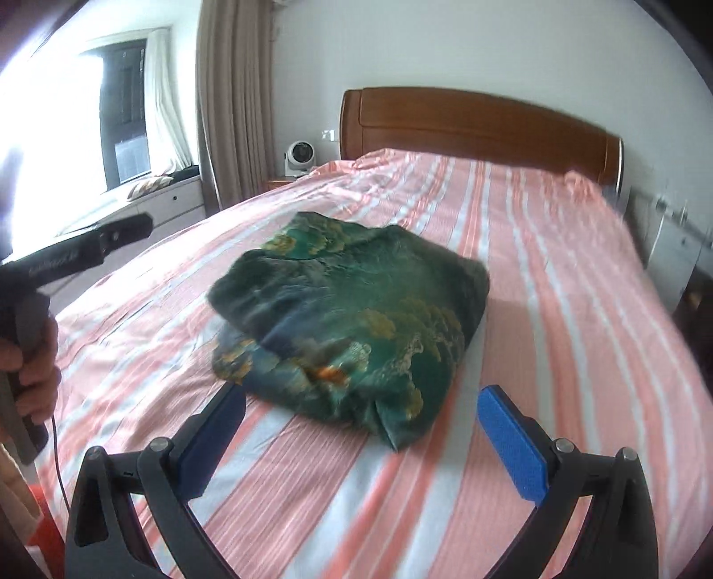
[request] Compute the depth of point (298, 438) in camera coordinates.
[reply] Roughly 263 mm from the viewpoint.
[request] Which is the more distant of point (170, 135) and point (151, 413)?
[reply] Point (170, 135), I'd say.
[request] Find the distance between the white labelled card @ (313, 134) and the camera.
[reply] I'd need a view that shows the white labelled card, and this one doesn't.
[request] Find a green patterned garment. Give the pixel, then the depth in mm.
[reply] (357, 311), 258 mm
